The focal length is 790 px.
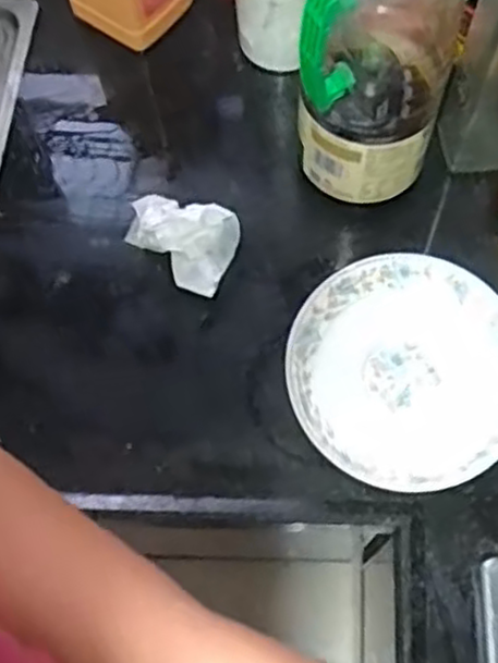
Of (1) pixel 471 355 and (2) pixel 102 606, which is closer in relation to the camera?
(2) pixel 102 606

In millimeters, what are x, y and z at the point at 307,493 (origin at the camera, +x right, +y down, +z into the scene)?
(43, 115, 573)

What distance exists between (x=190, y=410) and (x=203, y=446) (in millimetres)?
31

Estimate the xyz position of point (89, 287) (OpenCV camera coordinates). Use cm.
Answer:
(-12.4, -3.5, 63.2)

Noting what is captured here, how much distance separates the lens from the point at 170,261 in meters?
0.627

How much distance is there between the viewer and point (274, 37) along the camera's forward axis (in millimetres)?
664

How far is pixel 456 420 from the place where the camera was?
570 millimetres

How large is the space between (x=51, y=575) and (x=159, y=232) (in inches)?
12.77

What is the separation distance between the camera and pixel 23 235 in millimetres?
663

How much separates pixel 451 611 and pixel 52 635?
12.10 inches

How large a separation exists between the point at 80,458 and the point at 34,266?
0.525 feet

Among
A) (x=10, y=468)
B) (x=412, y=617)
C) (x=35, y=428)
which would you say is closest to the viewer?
(x=10, y=468)

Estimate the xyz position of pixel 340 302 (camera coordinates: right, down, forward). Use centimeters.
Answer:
(7.1, -2.3, 60.6)

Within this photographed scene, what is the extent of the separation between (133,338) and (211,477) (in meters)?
0.122

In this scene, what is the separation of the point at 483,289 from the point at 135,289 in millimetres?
273

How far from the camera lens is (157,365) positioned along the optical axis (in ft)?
2.012

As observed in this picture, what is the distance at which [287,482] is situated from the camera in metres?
0.574

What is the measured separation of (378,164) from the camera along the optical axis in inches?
22.19

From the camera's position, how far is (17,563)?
0.341 metres

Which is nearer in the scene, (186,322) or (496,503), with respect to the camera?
(496,503)

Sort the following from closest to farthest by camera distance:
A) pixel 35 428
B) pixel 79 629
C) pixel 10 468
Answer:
1. pixel 79 629
2. pixel 10 468
3. pixel 35 428

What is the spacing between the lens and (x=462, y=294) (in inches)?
23.45
